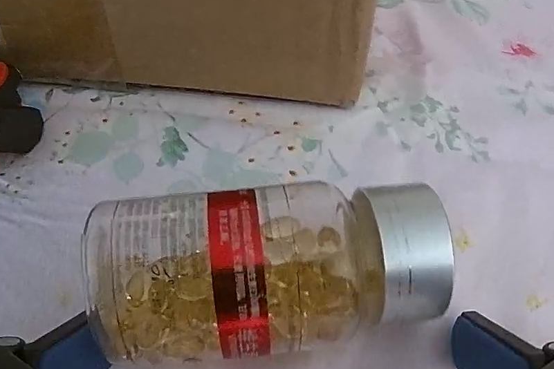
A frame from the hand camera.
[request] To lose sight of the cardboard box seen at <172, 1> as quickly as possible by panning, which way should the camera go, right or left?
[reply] right
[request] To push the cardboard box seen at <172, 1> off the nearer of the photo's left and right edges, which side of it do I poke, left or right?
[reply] right
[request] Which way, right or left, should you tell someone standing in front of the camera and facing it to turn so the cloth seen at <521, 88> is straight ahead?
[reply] left
